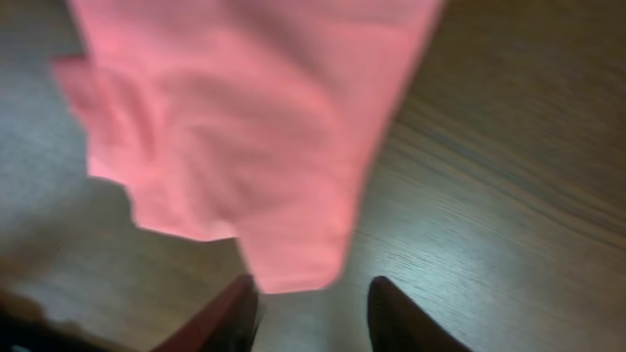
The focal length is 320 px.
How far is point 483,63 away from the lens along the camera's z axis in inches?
7.67

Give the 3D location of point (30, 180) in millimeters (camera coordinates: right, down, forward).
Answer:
(-230, 4, 258)

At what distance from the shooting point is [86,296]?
0.302 metres

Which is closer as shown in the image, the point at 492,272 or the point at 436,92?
the point at 436,92

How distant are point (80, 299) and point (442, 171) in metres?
0.348

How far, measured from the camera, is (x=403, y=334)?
0.207ft

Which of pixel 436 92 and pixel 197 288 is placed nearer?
pixel 436 92

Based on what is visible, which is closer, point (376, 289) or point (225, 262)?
point (376, 289)

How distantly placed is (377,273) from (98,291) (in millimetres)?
260

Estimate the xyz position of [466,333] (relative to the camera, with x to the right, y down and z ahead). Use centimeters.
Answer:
(13.6, 13.8, 27.4)

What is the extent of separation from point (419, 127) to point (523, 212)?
0.102 m

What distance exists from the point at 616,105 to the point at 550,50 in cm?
5.7

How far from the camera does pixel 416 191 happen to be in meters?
0.230

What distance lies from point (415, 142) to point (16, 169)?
1.030 feet

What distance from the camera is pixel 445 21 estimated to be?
18.8cm

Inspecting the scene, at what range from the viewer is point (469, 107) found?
8.07 inches

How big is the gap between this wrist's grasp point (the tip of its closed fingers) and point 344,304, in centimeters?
19.8

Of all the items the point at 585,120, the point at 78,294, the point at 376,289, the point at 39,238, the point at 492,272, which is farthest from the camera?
the point at 78,294

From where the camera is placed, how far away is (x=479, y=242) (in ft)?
0.789

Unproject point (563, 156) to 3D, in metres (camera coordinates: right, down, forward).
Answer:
(0.170, -0.012, 0.211)

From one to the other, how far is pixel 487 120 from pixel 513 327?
18.4cm

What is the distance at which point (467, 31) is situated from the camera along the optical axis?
0.189 meters

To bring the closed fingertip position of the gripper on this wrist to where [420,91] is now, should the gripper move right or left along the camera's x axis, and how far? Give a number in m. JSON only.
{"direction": "right", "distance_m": 0.071}

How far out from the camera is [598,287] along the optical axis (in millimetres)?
245

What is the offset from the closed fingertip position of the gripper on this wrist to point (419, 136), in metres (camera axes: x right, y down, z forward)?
(0.074, -0.061, 0.120)

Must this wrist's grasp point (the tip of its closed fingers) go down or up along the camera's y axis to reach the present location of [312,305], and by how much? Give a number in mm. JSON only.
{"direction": "down", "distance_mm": 80}

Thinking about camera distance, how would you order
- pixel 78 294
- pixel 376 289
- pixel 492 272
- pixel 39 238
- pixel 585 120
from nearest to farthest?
pixel 376 289
pixel 585 120
pixel 492 272
pixel 39 238
pixel 78 294
